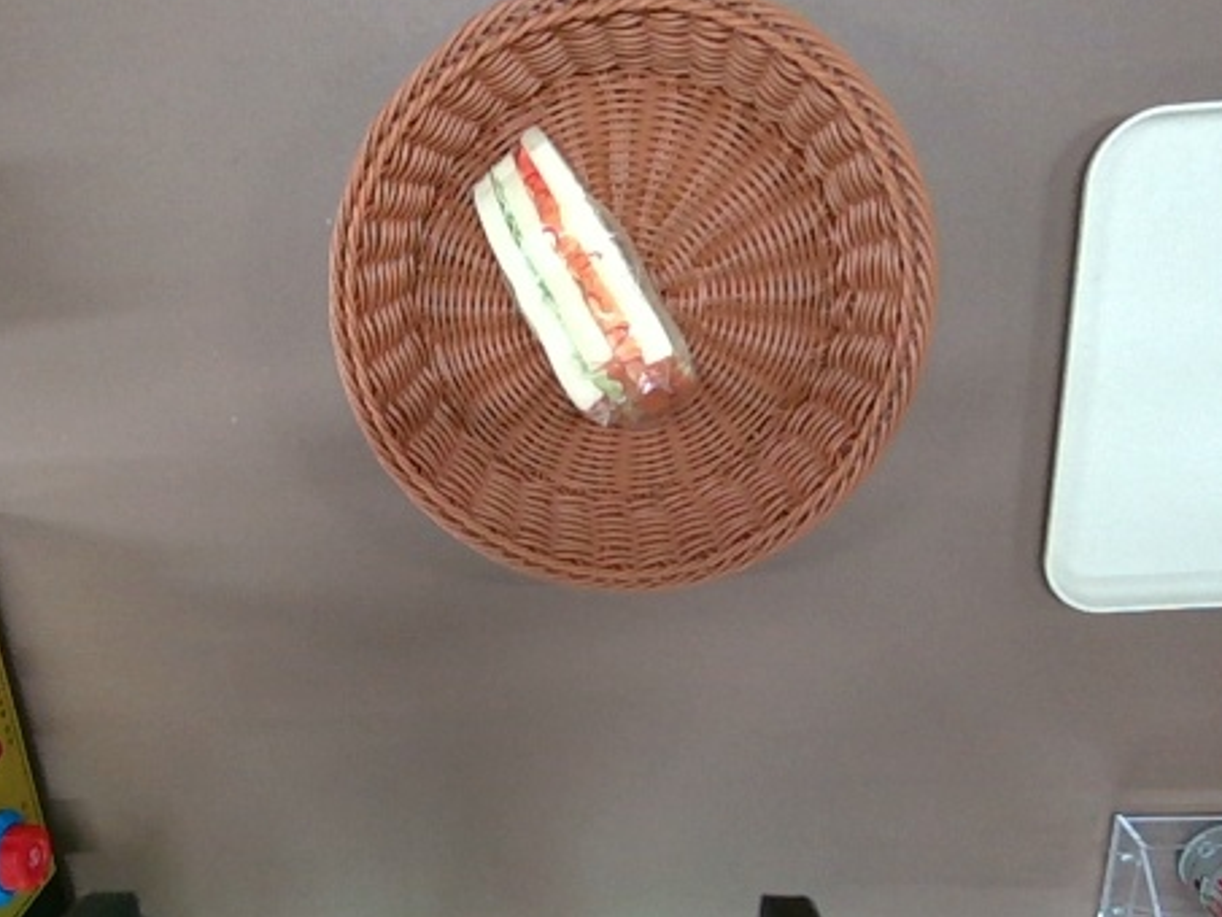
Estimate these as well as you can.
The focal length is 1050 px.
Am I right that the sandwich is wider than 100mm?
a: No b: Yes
a
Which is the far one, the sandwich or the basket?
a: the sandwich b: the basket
b
